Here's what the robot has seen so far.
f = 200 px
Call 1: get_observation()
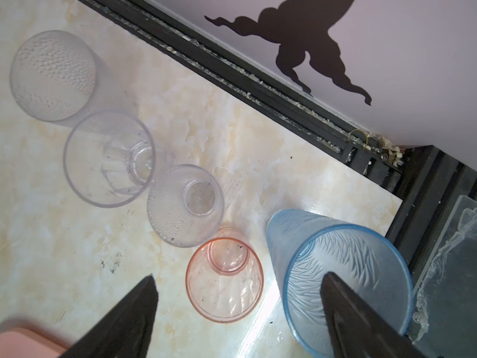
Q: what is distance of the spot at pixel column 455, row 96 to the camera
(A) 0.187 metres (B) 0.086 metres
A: A
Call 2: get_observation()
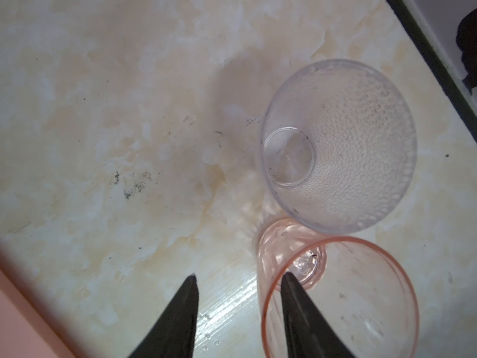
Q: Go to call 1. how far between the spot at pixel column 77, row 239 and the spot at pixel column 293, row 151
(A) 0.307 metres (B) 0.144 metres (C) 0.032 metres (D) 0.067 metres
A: A
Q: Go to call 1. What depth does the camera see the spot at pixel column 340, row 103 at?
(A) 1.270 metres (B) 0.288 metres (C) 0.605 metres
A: B
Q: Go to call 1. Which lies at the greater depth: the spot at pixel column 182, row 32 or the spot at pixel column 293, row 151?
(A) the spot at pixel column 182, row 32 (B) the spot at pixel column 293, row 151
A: A
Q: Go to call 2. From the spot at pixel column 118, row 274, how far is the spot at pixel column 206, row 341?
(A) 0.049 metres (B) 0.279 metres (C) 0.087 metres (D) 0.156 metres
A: C
